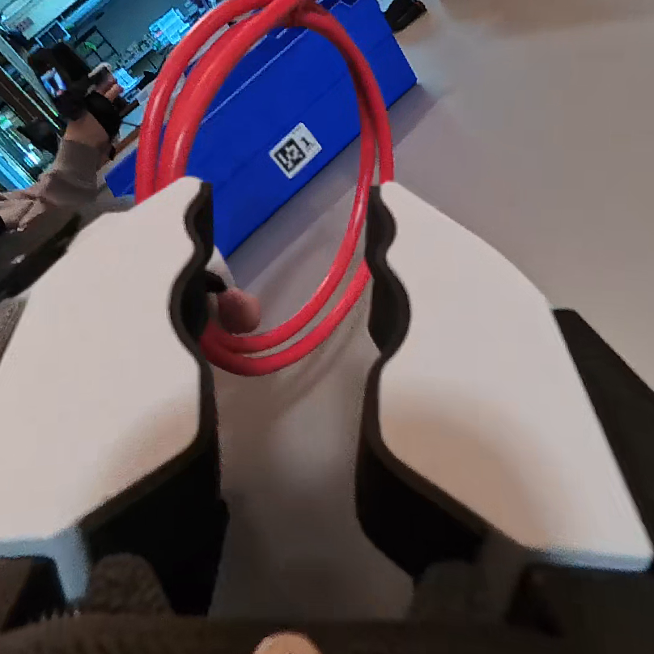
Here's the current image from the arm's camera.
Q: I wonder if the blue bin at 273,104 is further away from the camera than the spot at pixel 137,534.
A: yes
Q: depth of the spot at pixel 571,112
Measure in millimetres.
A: 359 millimetres
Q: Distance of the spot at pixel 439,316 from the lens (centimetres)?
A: 9.5 centimetres
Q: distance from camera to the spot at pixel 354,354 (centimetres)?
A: 32.6 centimetres
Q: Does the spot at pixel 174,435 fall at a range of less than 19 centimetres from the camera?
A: yes
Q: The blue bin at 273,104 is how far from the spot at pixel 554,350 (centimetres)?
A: 47.2 centimetres
